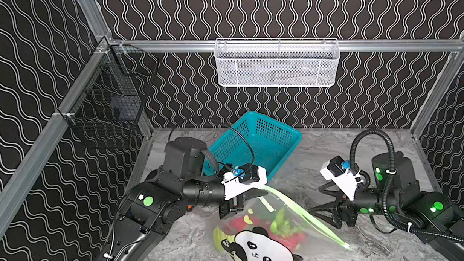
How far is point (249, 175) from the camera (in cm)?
48.3
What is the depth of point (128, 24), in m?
0.919
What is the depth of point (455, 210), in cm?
48.5
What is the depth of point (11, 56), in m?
0.600
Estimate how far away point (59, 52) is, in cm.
74.6
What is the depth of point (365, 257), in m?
0.888
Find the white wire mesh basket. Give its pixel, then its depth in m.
(277, 62), 1.043 m
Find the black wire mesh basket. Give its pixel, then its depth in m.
(104, 105), 0.954 m
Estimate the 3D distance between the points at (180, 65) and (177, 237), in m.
0.619
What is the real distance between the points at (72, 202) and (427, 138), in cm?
131.6
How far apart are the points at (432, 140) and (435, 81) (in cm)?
23.5
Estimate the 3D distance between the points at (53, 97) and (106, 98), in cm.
24.9
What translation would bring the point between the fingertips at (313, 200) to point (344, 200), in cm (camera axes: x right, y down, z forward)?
5.1, -1.2, -8.6
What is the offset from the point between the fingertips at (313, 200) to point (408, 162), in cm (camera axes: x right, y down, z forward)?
14.6, -9.3, -16.5
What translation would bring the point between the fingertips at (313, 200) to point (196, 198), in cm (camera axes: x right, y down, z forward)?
-24.2, -2.6, -15.5
